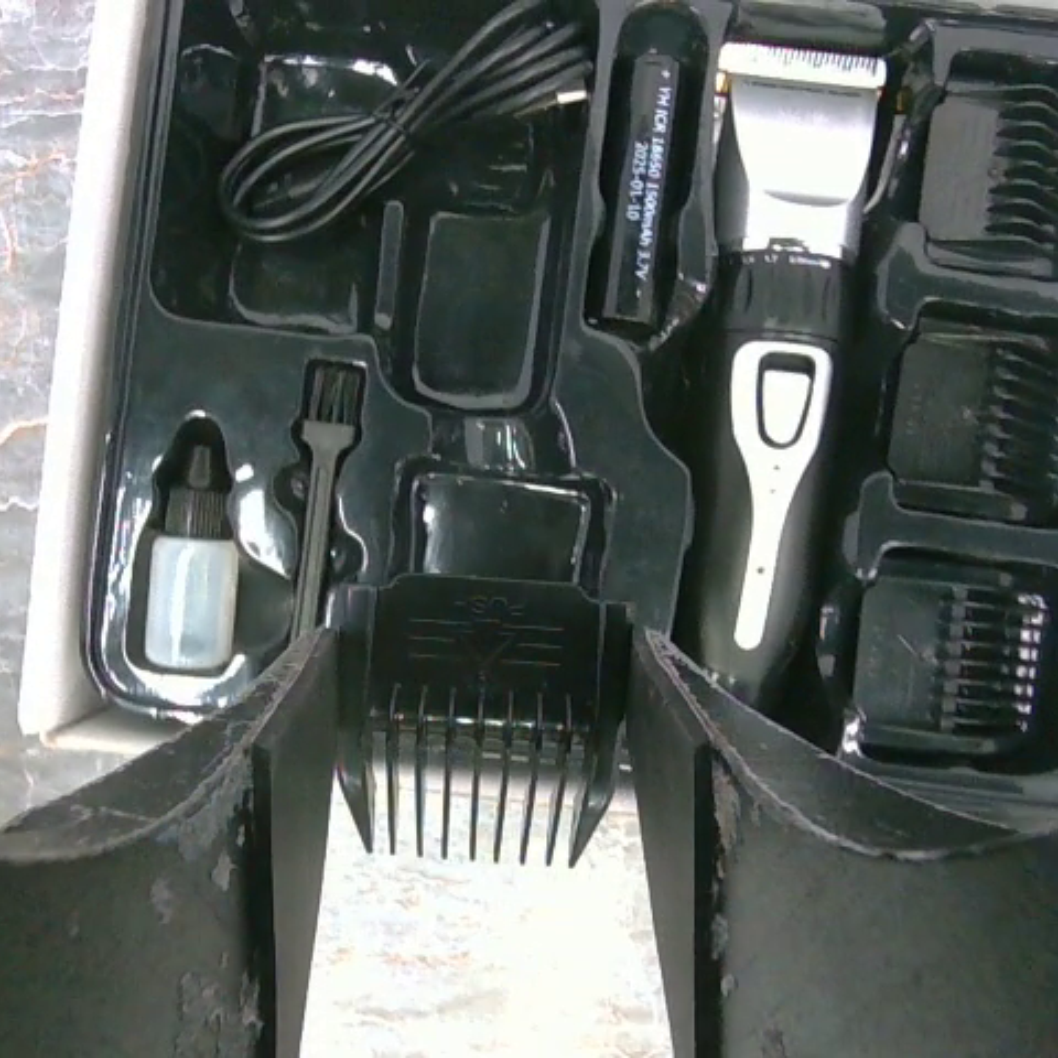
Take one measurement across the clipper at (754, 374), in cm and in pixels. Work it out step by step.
Actual span ≈ 3.2 cm
Opposite edges: (699, 369), (831, 383)
Span in pixels = √((831 - 699)² + (383 - 369)²) = 133 px
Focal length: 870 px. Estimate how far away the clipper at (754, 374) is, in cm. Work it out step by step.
Depth = focal length × actual span / span in pixels = 870 × 3.2 / 133 = 20.9 cm
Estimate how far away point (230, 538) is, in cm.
21.0
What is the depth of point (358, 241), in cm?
24.0
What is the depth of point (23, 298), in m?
0.258
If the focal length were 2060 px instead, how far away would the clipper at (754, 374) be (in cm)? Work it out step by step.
Depth = focal length × actual span / span in pixels = 2060 × 3.2 / 133 = 49.6 cm
